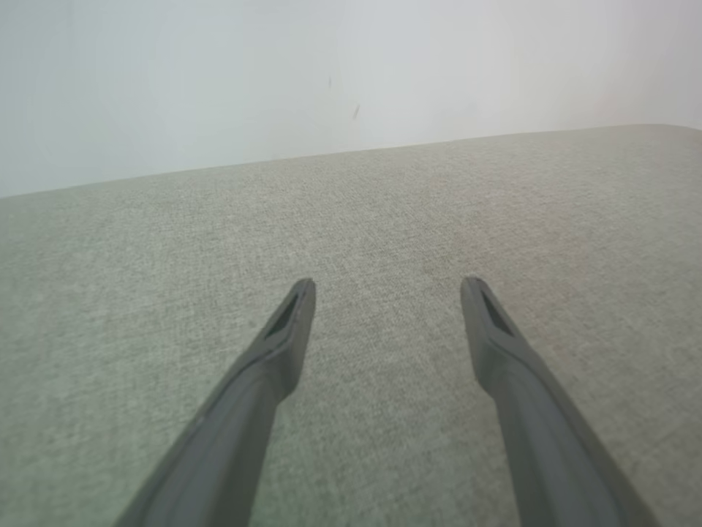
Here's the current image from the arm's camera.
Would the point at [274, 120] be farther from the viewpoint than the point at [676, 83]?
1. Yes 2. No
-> 2
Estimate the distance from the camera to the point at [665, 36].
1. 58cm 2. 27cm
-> 1
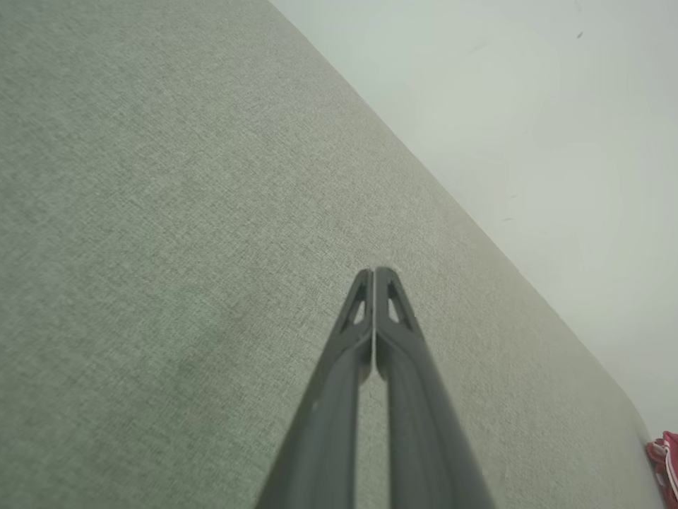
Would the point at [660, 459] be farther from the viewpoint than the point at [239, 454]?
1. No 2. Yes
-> 2
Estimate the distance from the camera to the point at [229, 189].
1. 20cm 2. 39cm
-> 1
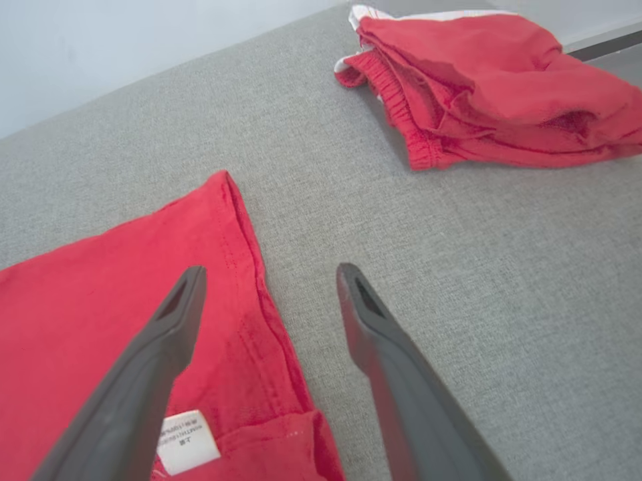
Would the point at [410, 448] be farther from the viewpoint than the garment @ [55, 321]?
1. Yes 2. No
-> 2
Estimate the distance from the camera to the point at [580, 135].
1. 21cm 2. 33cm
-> 1
